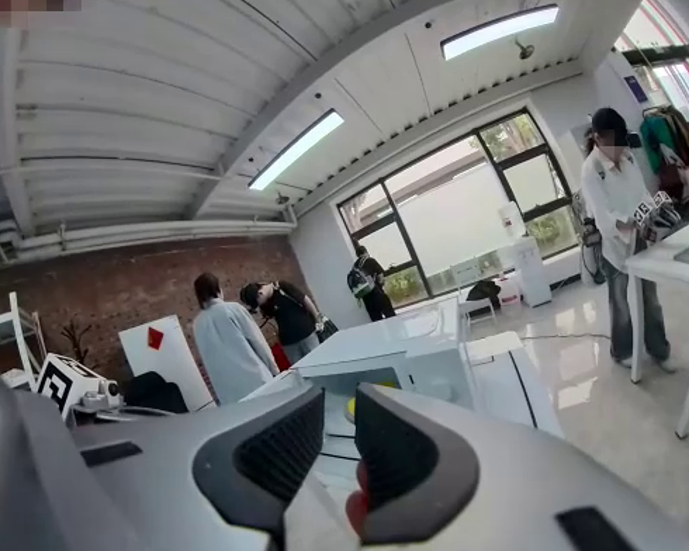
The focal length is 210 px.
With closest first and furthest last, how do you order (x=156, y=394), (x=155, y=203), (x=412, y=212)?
(x=156, y=394), (x=155, y=203), (x=412, y=212)

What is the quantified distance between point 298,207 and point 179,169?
2.403 meters

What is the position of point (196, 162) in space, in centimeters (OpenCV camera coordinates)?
(-157.9, -122.8, 186.5)

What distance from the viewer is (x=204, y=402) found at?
5.026 ft

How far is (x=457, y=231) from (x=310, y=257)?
9.024ft

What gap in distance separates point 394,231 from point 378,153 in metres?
1.312

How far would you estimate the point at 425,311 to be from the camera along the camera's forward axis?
59.3 cm

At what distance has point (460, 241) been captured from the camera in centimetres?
314.1

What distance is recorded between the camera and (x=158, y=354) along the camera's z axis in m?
1.386

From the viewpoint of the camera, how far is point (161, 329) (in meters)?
1.486

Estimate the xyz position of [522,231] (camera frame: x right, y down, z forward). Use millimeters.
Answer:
(2213, -573, 2184)

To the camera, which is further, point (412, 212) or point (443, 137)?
point (412, 212)

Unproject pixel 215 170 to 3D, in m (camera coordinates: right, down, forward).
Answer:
(-1.465, -1.212, 2.092)

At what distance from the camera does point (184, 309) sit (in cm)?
226.6

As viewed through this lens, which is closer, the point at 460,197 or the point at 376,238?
the point at 460,197

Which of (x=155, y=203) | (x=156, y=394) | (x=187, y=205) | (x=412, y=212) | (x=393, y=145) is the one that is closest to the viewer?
(x=156, y=394)

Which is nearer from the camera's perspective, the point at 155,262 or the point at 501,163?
the point at 155,262

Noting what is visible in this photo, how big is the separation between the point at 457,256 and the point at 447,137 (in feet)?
6.166

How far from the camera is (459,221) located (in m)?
3.103

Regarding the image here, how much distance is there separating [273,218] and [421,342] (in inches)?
169.07

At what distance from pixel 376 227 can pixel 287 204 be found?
175.0 centimetres

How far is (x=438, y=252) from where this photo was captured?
10.957 feet

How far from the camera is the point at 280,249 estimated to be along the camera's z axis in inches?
162.93
